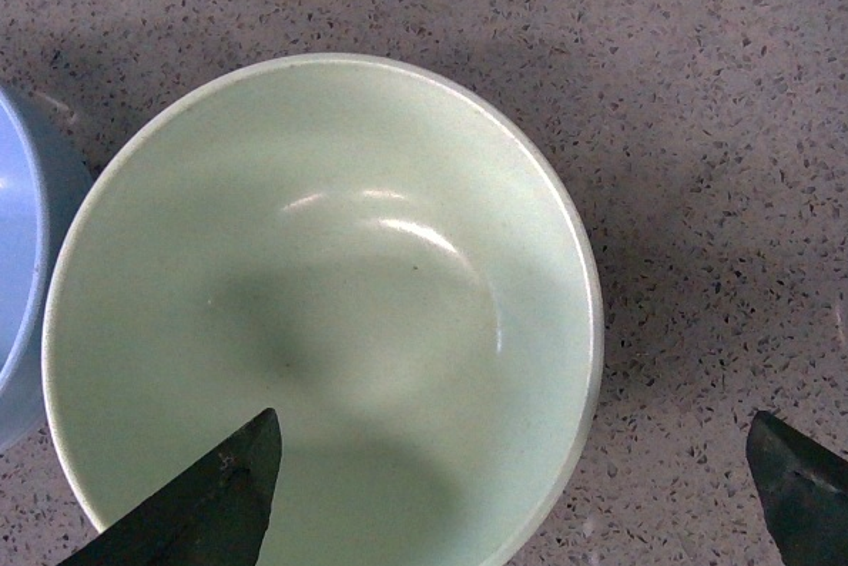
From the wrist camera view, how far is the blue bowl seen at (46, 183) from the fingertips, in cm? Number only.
13.1
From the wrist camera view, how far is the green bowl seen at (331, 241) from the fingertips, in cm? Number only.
10.6
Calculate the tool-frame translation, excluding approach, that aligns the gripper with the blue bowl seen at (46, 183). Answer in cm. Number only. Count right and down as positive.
(-11.3, -2.3)
